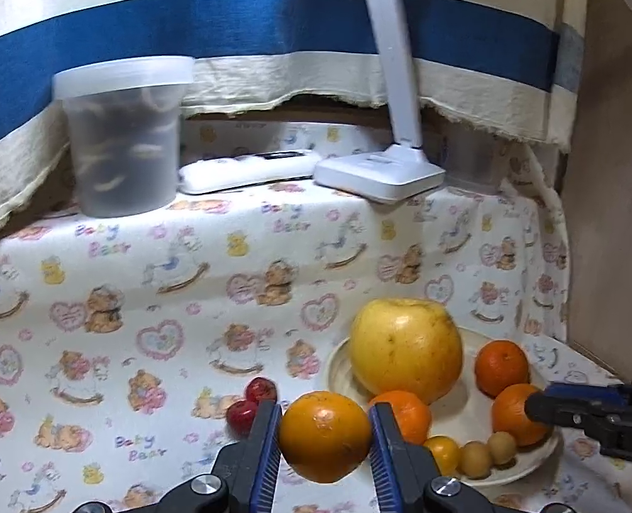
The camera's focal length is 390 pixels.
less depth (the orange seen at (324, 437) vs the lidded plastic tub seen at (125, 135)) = the orange
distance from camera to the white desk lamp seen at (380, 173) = 313 mm
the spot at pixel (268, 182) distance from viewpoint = 332 mm
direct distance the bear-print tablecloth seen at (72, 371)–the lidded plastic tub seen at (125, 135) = 173 mm
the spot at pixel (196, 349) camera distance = 279 mm
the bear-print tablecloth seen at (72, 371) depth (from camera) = 237 mm
